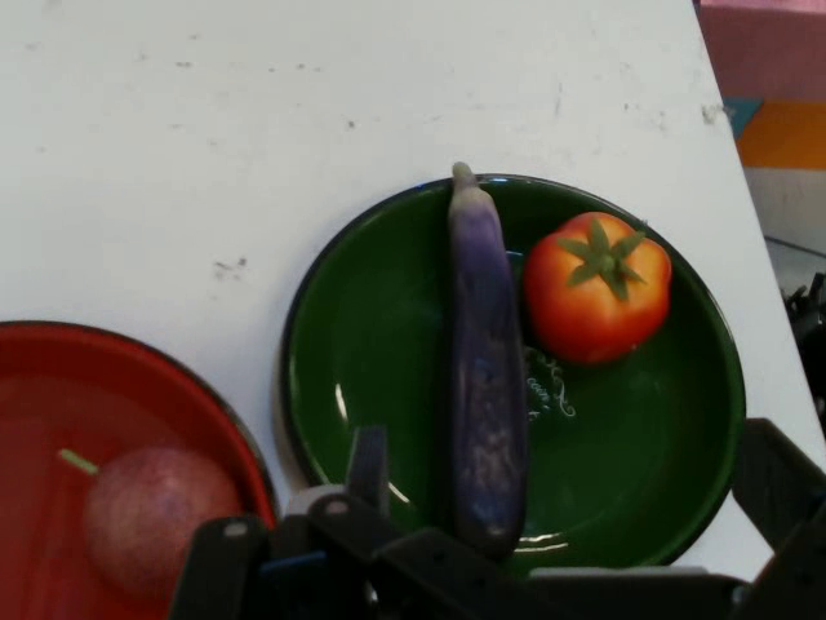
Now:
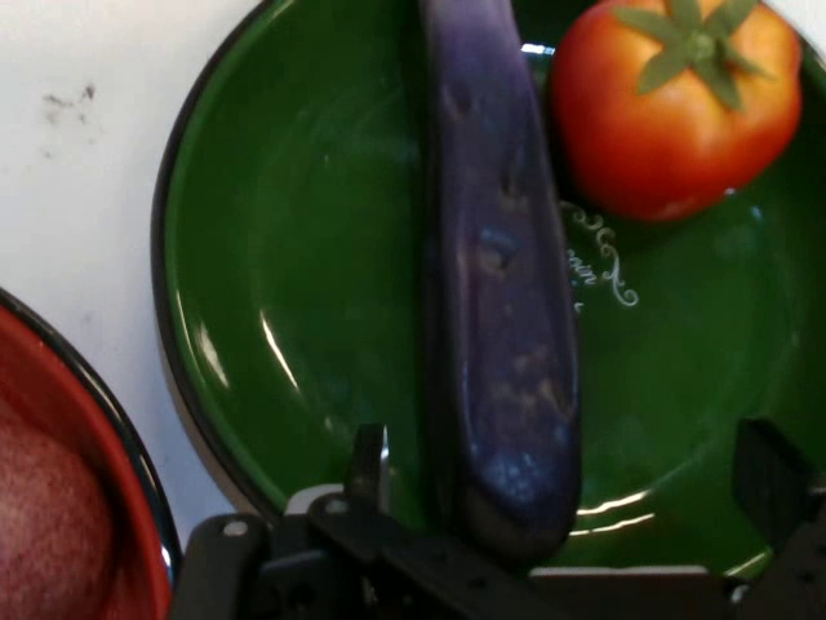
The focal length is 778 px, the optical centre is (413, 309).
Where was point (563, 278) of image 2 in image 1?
[522, 391]
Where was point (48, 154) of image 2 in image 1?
[215, 298]
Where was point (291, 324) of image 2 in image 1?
[355, 410]
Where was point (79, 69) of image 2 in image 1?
[237, 248]
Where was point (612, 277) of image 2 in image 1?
[559, 397]
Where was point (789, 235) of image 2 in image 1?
[674, 379]
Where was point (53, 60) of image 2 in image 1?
[222, 241]
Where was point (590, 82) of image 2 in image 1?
[543, 278]
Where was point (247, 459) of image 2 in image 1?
[327, 483]
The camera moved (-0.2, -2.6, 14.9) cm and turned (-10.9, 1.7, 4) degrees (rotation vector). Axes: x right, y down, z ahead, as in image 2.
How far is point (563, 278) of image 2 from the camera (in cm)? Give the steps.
Match in image 1: (522, 391)
Lens distortion: small
Without the rotation = (522, 391) rotated by (10.9, -1.7, -4) degrees = (499, 236)
Parallax in x = 499 − 563 = -64 px
Pixels from centre = 499 − 413 = 86 px
Depth = (focal length × move right − pixels from centre × move ahead) / parallax = (778 × (-0.2) − 86 × 14.9) / (-64) = (-155.6 − 1281.4) / (-64) = -1437 / (-64) = 22.5 cm
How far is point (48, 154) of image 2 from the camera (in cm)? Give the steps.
Match in image 1: (215, 298)
Lens distortion: small
Without the rotation = (215, 298) rotated by (10.9, -1.7, -4) degrees = (180, 162)
Parallax in x = 180 − 48 = 132 px
Pixels from centre = 180 − 413 = -233 px
Depth = (focal length × move right − pixels from centre × move ahead) / parallax = (778 × (-0.2) − (-233) × 14.9) / 132 = (-155.6 − (-3471.7)) / 132 = 3316.1 / 132 = 25.1 cm
